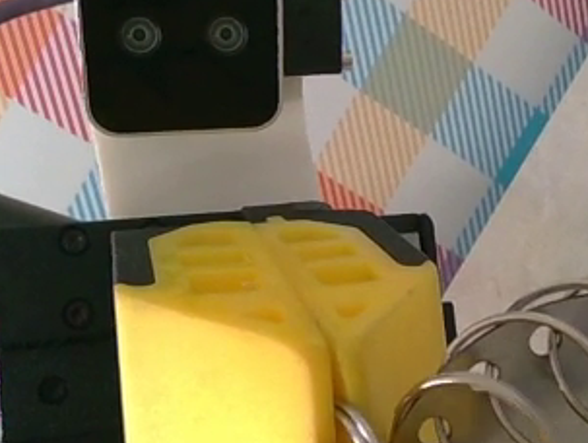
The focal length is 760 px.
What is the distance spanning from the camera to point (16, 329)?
0.16 m

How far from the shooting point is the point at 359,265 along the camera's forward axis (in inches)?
4.72

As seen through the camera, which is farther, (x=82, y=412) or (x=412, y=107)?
(x=412, y=107)

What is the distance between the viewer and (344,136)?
2.449ft

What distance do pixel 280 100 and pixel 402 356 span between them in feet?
0.29

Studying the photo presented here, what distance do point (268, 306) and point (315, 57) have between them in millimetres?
93

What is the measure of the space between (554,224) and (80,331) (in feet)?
1.73

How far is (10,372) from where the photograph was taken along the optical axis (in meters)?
0.16

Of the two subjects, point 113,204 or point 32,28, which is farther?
point 32,28

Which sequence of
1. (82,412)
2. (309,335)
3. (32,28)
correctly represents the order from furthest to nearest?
(32,28), (82,412), (309,335)

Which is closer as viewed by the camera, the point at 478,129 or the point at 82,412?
the point at 82,412

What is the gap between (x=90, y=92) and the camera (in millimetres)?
163

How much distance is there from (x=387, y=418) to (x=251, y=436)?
0.02m

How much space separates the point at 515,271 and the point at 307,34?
500mm

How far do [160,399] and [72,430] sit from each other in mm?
68

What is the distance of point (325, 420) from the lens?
0.09 meters

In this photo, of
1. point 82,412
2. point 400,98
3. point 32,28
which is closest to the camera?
point 82,412

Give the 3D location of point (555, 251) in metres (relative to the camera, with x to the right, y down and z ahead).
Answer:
(0.210, 0.024, 0.595)

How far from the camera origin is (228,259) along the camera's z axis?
0.12 m

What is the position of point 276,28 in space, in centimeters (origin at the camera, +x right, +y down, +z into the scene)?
(-0.4, -4.2, 16.8)

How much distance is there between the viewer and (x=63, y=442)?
0.16 m

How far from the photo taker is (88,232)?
0.527 ft

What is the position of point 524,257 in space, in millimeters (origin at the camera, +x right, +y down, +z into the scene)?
(196, 30, 632)
